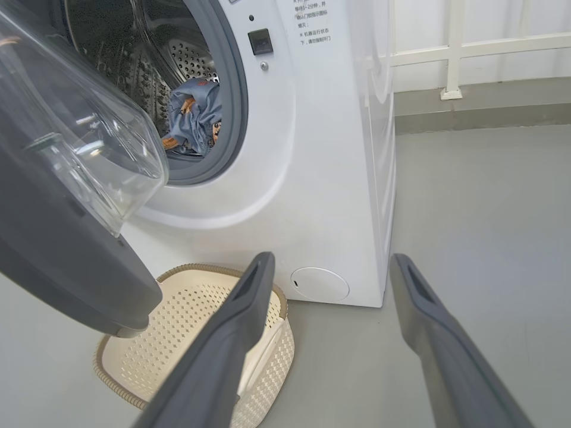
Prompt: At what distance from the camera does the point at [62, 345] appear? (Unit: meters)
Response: 0.691

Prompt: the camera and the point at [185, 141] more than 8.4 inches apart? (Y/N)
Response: Y

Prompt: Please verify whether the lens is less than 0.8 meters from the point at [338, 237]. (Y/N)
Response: Y

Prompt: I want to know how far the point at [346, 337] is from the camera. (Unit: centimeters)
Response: 49.4

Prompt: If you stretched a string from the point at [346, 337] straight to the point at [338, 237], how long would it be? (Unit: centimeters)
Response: 20.3

